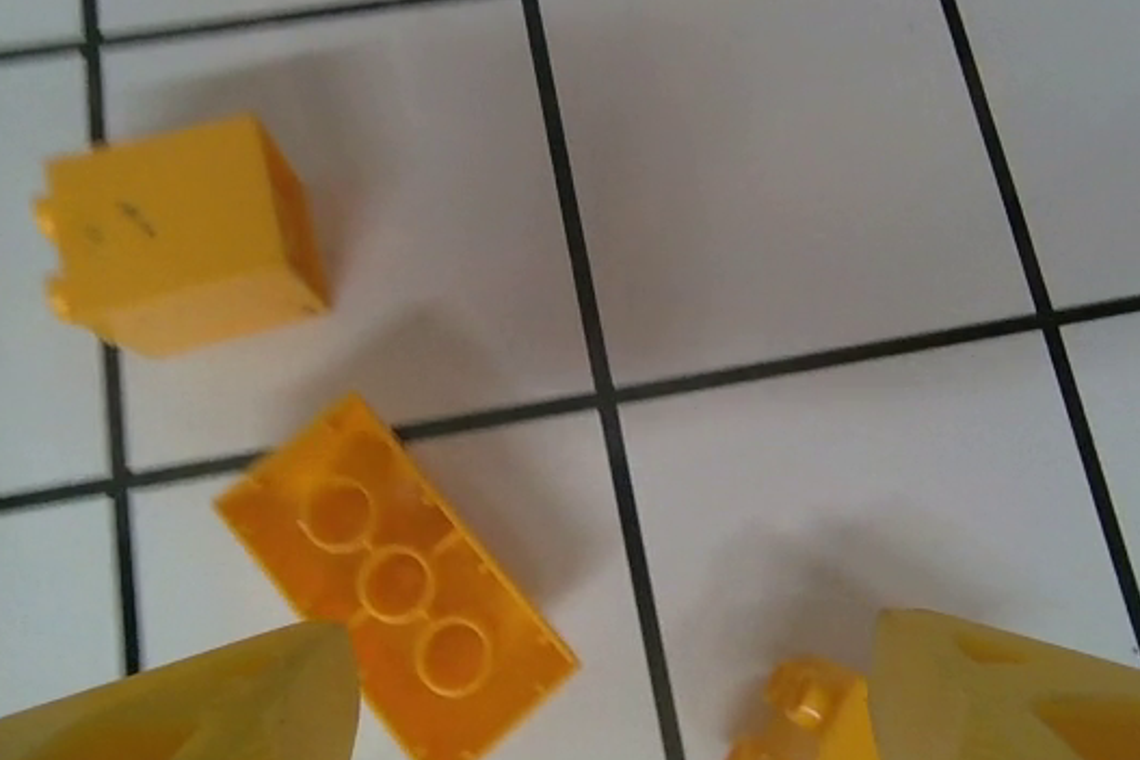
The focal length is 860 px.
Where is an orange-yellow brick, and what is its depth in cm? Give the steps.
Location: (362, 544)
Edges: (279, 448), (509, 727)
Size in the image = sqrt((509 - 279)**2 + (727 - 448)**2) = 362 px
True size ~ 6.3 cm
Depth = focal length * true size / size in the image = 860 * 6.3 / 362 = 15.0 cm
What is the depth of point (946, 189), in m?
0.195
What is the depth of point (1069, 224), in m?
0.194
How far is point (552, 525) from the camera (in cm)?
17.3
